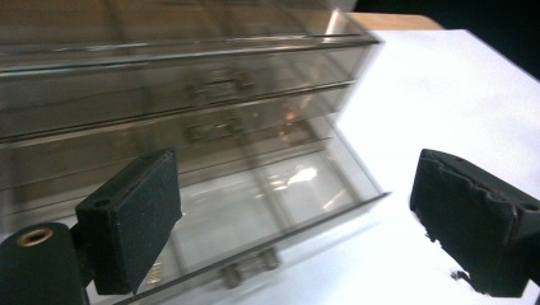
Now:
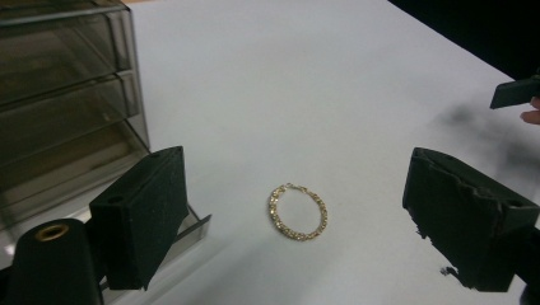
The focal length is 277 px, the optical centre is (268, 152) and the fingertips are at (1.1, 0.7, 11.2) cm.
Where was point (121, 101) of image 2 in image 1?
[332, 102]
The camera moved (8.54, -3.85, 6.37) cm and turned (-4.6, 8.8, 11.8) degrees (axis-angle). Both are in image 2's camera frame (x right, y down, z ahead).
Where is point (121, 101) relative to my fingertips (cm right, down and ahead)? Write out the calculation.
In image 1: (332, 102)
Lens distortion: small
With the camera's turn undone = (332, 102) rotated by (4.6, -8.8, -11.8) degrees = (276, 72)
Parallax in x = 276 − 121 = 155 px
Pixels from centre = 276 − 268 = 8 px
Depth = (focal length × move right − pixels from centre × move ahead) / parallax = (277 × 8.54 − 8 × 6.37) / 155 = (2365.58 − 50.96) / 155 = 2314.62 / 155 = 14.9 cm
Right of the camera = (x − centre x) × depth / focal length = (121 − 268) × 14.9 / 277 = -7.9 cm
Down from the camera = (y − centre y) × depth / focal length = (101 − 152) × 14.9 / 277 = -2.7 cm
Offset = (right, down, depth) − fingertips = (-7.9, -2.7, 14.9) − (1.1, 0.7, 11.2) = (-9.0, -3.4, 3.7) cm
Would the fingertips close on that exact spot? no
